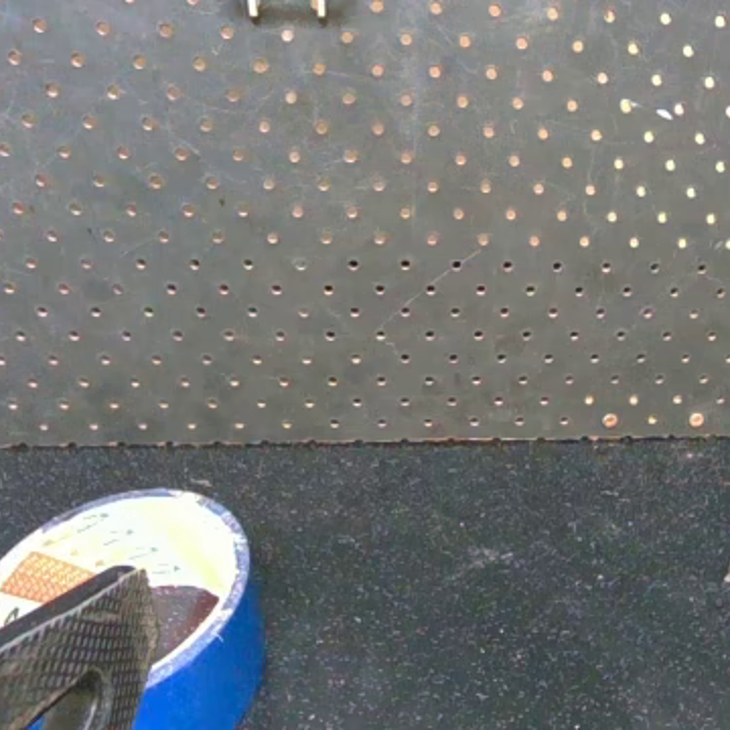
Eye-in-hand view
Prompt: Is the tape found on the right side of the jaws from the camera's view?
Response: No

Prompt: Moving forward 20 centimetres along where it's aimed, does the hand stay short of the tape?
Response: No

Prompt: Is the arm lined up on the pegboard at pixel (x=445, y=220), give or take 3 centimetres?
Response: Yes

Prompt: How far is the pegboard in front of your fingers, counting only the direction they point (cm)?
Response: About 24.3 centimetres

